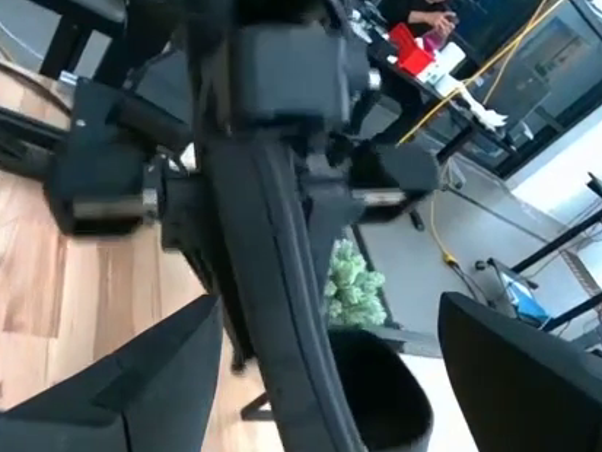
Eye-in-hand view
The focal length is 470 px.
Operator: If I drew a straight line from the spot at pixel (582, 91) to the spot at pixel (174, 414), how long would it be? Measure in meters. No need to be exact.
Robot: 5.84 meters or so.
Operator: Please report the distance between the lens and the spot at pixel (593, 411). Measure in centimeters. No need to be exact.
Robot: Close to 6 centimeters.
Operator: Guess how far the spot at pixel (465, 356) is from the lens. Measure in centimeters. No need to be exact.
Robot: Estimated at 9 centimeters.
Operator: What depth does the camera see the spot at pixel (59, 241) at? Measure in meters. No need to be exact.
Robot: It's 0.47 meters away.
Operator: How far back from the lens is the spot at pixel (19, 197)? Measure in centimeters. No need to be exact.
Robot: Estimated at 47 centimeters.
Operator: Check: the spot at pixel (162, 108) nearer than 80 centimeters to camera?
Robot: yes
